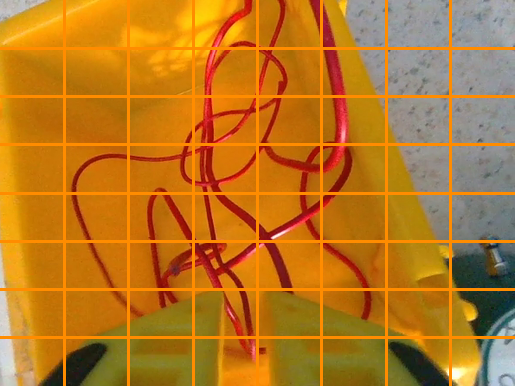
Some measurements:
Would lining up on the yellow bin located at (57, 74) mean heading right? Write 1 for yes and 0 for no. 0
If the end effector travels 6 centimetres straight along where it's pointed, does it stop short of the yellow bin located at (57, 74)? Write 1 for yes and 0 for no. 1
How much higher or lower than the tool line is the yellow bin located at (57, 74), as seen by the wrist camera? Up: 5.0 centimetres.
